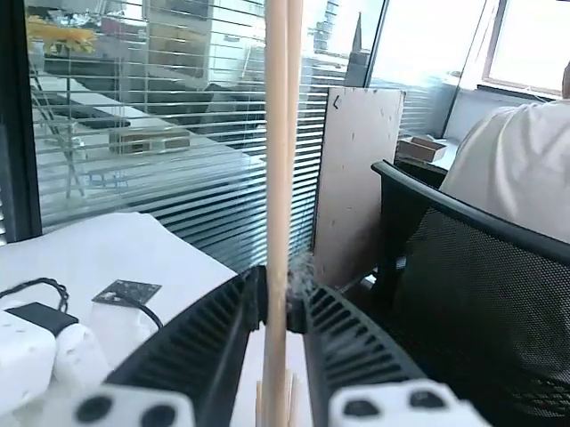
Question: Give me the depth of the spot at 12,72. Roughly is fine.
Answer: It's roughly 21in from the lens.

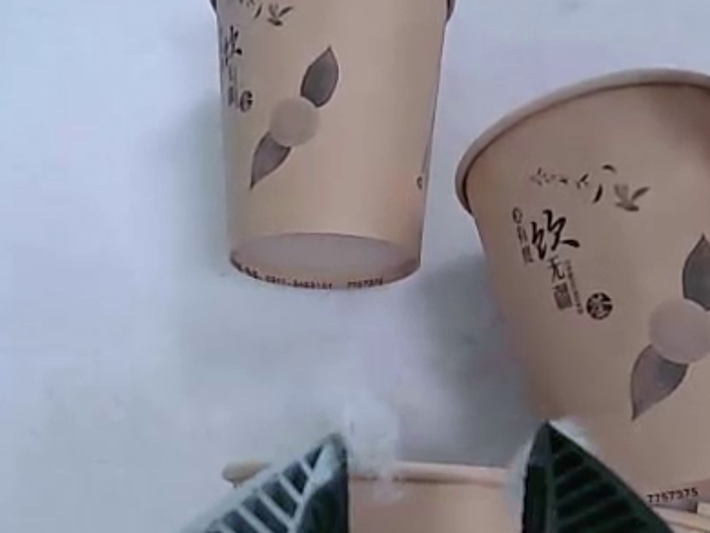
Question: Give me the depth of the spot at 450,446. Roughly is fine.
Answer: It's roughly 9in from the lens.

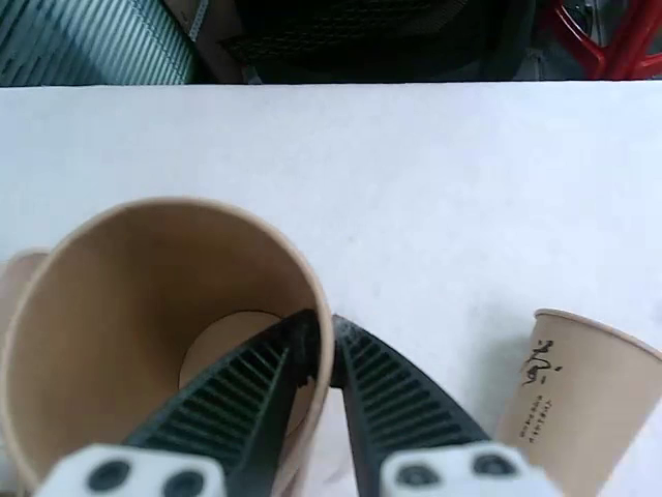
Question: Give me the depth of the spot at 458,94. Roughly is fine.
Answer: It's roughly 15in from the lens.

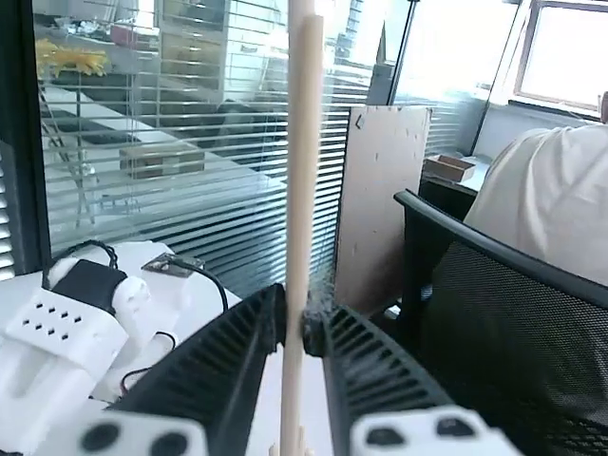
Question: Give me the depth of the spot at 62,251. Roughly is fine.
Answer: It's roughly 29in from the lens.

